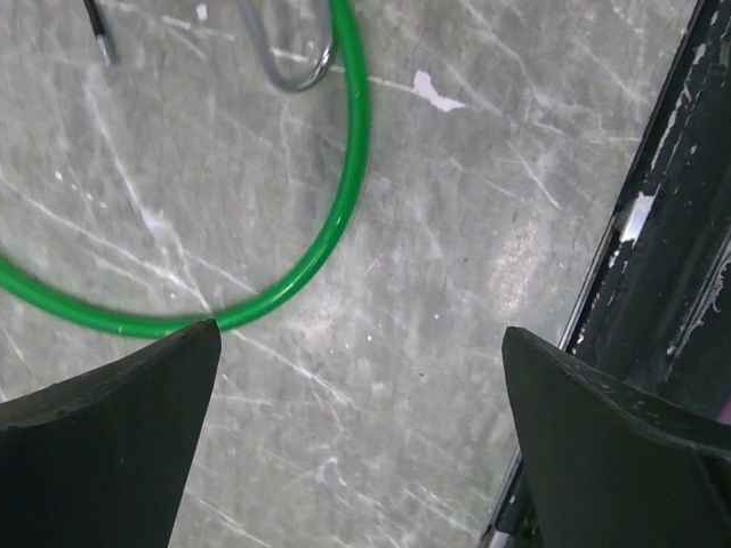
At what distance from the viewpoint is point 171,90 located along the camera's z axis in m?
0.280

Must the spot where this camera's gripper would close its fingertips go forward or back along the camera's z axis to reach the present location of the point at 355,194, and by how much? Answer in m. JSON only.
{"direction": "forward", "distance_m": 0.139}

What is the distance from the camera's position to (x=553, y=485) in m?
0.106

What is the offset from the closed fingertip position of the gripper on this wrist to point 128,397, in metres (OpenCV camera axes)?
(-0.045, 0.006, -0.053)

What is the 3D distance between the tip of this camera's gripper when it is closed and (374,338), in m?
0.166

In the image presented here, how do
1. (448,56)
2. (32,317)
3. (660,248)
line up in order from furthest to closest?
(32,317), (660,248), (448,56)

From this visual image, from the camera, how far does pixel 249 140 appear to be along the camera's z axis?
28.6 cm

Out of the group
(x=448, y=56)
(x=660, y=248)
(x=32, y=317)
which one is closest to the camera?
(x=448, y=56)

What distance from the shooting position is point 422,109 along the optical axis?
27.6 centimetres

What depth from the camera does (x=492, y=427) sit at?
1.074 feet

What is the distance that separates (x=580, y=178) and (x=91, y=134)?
0.285 metres

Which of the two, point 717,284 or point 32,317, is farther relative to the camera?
point 32,317

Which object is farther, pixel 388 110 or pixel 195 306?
pixel 195 306

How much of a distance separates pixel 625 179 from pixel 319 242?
0.599ft

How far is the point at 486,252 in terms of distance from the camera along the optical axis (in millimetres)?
297

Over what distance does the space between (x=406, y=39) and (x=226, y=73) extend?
10.1 cm

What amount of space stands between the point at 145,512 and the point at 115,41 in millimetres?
263

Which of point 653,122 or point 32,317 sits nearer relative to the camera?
point 653,122

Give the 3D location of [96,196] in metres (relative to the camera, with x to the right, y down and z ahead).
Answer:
(-0.160, -0.046, 0.298)

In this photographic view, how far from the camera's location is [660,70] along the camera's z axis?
265 mm

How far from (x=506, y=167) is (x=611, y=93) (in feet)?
0.228

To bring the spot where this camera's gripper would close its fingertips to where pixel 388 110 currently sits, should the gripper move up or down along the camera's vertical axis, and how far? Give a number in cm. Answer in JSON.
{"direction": "up", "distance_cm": 11.1}

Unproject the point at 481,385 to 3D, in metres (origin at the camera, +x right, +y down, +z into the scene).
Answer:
(0.076, 0.073, 0.320)

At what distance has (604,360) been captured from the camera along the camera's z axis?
1.017 ft

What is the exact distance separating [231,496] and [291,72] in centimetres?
28.5

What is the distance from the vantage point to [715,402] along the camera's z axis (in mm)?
310

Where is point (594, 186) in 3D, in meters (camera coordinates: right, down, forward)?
(0.134, -0.051, 0.283)
